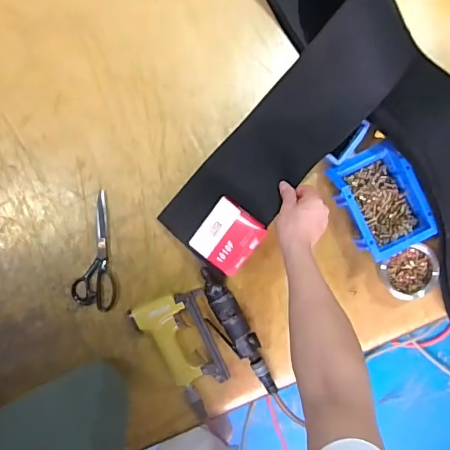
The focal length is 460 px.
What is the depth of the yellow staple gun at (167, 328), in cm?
85.3
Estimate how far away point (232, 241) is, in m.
0.771
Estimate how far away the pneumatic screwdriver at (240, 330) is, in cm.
85.7
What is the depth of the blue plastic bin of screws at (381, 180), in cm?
82.6
